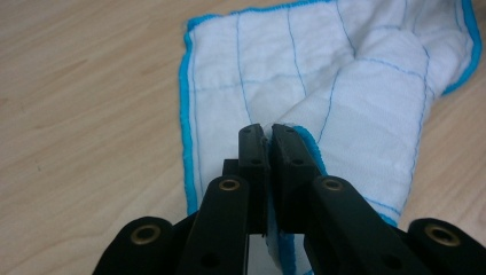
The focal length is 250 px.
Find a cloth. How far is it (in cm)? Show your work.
Position in the image: (339, 68)
Edges: (181, 112), (428, 112)
Size in the image = 428 - 181 = 247 px
Actual size ≈ 16.8 cm
Distance from the camera = focal length × actual size / size in the image = 250 × 16.8 / 247 = 17.0 cm
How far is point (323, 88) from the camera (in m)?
0.173
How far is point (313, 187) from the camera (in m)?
0.073
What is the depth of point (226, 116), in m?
0.178
